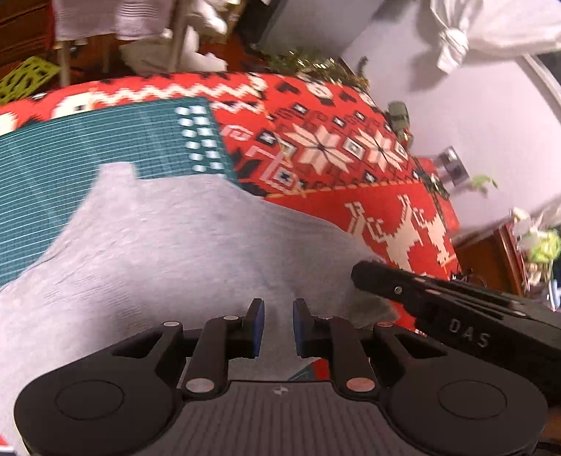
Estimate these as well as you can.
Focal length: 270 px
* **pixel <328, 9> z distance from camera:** 102.1 centimeters.
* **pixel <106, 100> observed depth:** 24.7 centimeters.
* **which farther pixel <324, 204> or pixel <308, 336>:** Pixel <324, 204>.
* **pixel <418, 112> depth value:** 112.4 centimeters.
